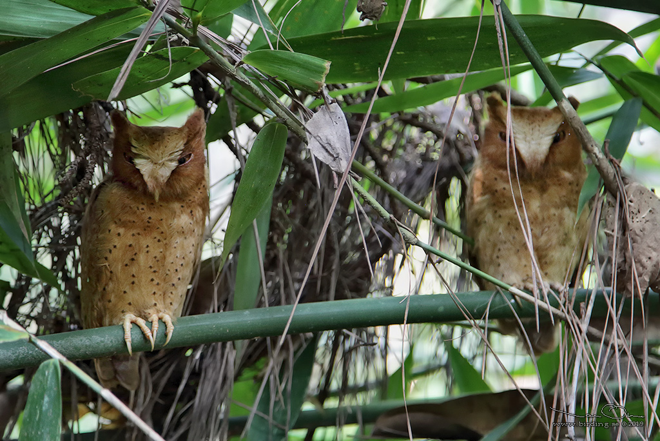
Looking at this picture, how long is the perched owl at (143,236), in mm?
212

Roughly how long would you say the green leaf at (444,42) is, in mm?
226

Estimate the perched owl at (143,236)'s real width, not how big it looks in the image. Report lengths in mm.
96

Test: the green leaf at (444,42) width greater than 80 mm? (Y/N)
N

